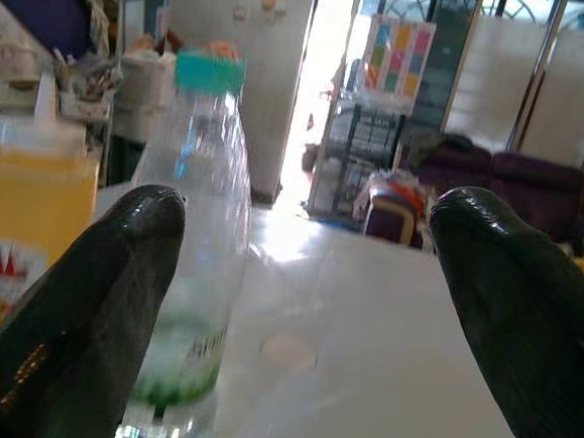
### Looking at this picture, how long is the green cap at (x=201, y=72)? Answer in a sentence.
It comes to about 1.2 inches.

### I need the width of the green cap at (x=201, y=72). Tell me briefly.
The green cap at (x=201, y=72): about 0.6 inches.

